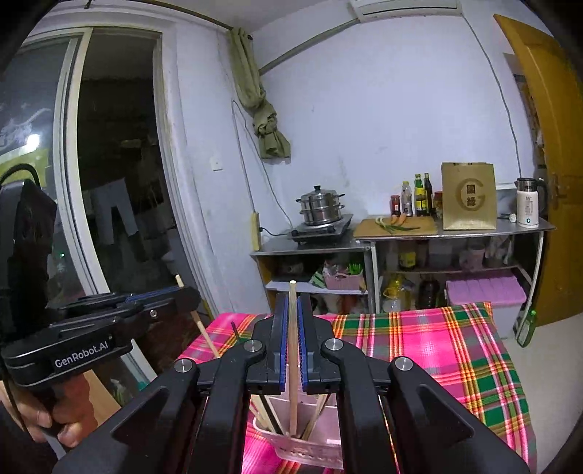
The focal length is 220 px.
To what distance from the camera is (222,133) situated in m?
1.212

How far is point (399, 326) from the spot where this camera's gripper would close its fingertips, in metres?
0.443

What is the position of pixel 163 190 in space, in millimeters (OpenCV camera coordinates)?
(-1675, -719, 2568)

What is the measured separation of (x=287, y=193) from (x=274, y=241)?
17.17 inches

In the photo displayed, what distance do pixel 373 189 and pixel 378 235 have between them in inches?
19.41

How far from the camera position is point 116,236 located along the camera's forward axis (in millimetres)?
2088

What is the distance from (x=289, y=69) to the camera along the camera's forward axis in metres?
1.306

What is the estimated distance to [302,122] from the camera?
1445 mm

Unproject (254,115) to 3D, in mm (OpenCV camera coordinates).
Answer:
(-258, -948, 1440)

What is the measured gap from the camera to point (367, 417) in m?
0.044

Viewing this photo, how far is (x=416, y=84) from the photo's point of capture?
985 mm

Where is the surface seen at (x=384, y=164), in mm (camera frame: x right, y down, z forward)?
(607, -517, 1292)

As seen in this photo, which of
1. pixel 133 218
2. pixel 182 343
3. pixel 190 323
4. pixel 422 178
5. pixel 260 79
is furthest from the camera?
pixel 133 218

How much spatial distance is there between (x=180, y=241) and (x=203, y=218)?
2.387 ft

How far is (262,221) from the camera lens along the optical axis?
4.909ft

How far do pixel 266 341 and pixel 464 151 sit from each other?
5.110 feet

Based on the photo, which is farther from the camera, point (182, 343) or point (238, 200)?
point (182, 343)

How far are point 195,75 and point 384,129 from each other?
1.233m

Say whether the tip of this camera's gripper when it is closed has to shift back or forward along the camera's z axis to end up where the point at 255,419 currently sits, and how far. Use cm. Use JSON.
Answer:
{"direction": "forward", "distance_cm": 8.6}

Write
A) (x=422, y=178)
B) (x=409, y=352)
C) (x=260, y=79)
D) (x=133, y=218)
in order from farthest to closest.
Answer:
(x=133, y=218), (x=260, y=79), (x=422, y=178), (x=409, y=352)

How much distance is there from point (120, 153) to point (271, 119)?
2.021 m

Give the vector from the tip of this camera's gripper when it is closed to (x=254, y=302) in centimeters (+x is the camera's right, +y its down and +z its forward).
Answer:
(-23.8, 34.7, 130.4)

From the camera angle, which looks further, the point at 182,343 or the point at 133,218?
the point at 133,218

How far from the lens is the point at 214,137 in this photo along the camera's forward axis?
1158 mm

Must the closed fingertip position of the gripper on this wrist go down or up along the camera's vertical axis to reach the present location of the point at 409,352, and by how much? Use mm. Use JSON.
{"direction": "down", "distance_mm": 183}

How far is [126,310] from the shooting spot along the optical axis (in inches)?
3.82
